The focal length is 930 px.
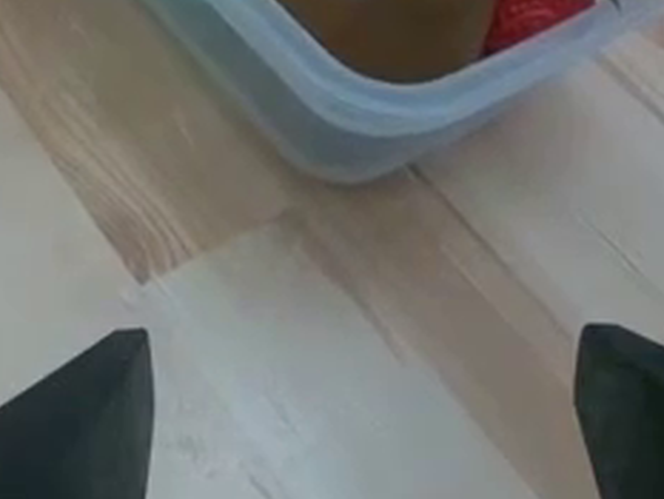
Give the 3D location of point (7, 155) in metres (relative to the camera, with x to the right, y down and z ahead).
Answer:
(-0.076, -0.022, 0.212)

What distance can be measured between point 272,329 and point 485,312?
0.171ft

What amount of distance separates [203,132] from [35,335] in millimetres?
68

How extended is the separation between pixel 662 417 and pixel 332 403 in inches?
4.59

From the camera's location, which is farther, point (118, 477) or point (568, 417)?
point (568, 417)

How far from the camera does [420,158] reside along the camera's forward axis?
24.3 centimetres

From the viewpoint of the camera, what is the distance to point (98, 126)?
223 mm

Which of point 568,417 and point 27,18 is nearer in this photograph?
point 568,417

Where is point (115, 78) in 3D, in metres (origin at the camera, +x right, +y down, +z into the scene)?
(-0.056, -0.044, 0.233)

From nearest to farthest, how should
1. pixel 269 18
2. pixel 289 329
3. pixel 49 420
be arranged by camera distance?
pixel 49 420 < pixel 269 18 < pixel 289 329

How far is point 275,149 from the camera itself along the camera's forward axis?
0.761 ft

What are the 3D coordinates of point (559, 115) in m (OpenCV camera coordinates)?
(0.064, -0.038, 0.264)

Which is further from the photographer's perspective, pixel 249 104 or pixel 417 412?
pixel 249 104

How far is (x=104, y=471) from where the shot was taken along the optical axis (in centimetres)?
8.4

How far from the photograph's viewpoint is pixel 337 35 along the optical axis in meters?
0.19

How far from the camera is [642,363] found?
9.4cm

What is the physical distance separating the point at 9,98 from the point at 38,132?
0.042 ft

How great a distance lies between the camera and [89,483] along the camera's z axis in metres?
0.08

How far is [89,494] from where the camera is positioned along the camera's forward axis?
8.0cm

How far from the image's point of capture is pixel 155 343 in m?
0.20

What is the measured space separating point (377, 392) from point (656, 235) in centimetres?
9.4

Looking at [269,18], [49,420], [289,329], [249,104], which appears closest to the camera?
[49,420]

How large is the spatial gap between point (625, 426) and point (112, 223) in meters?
0.14
